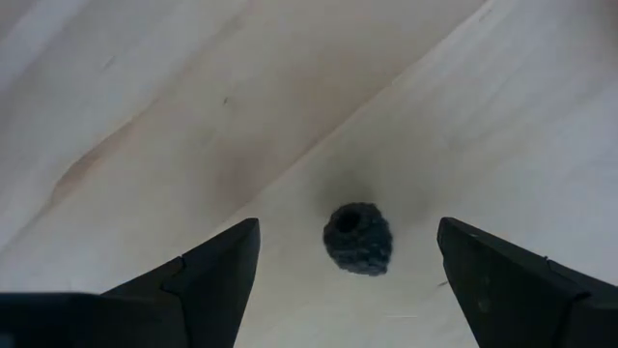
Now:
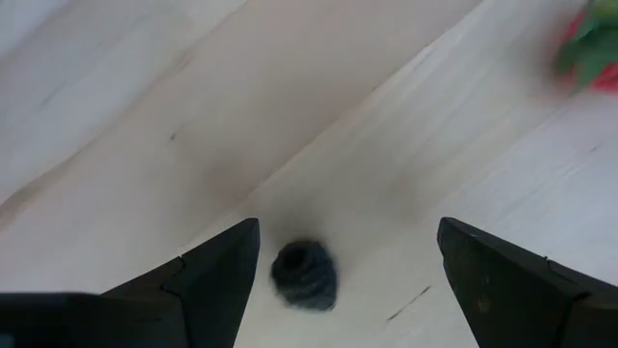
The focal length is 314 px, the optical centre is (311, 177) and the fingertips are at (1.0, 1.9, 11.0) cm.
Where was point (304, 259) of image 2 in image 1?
[359, 221]
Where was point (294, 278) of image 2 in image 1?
[348, 241]
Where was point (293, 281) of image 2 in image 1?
[346, 244]
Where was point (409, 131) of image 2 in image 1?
[459, 102]
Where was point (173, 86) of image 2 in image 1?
[222, 51]
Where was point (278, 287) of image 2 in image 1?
[330, 250]
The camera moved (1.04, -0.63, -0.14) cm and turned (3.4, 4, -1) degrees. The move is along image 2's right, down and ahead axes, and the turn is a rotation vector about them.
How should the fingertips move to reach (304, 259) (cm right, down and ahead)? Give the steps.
Same point in image 1: (359, 221)
Lens distortion: small
Corrected for the turn = (359, 221) rotated by (-3.4, -4, 1) degrees = (336, 240)
Shift in x = 336 - 304 = 32 px
Pixels from centre = 336 - 311 = 25 px
Depth = (focal length × move right - pixels from centre × move ahead) / shift = (314 × 1.04 - 25 × (-0.14)) / 32 = (326.56 - (-3.5)) / 32 = 330.06 / 32 = 10.3 cm
Right of the camera = (x - centre x) × depth / focal length = (304 - 311) × 10.3 / 314 = -0.2 cm
Down from the camera = (y - centre y) × depth / focal length = (259 - 177) × 10.3 / 314 = 2.7 cm
Offset = (right, down, depth) - fingertips = (-0.2, 2.7, 10.3) - (1.0, 1.9, 11.0) = (-1.2, 0.8, -0.7) cm
Is that point where the fingertips would close? yes
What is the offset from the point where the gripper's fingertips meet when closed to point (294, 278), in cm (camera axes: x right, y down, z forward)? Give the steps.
Same point in image 1: (348, 241)
Lens distortion: small
Corrected for the turn = (348, 241) rotated by (-3.4, -4, 1) degrees = (325, 261)
Shift in x = 325 - 294 = 31 px
Pixels from centre = 325 - 311 = 14 px
Depth = (focal length × move right - pixels from centre × move ahead) / shift = (314 × 1.04 - 14 × (-0.14)) / 31 = (326.56 - (-1.96)) / 31 = 328.52 / 31 = 10.6 cm
Right of the camera = (x - centre x) × depth / focal length = (294 - 311) × 10.6 / 314 = -0.6 cm
Down from the camera = (y - centre y) × depth / focal length = (278 - 177) × 10.6 / 314 = 3.4 cm
Offset = (right, down, depth) - fingertips = (-0.6, 3.4, 10.6) - (1.0, 1.9, 11.0) = (-1.6, 1.5, -0.4) cm
Is that point where the fingertips would close? maybe
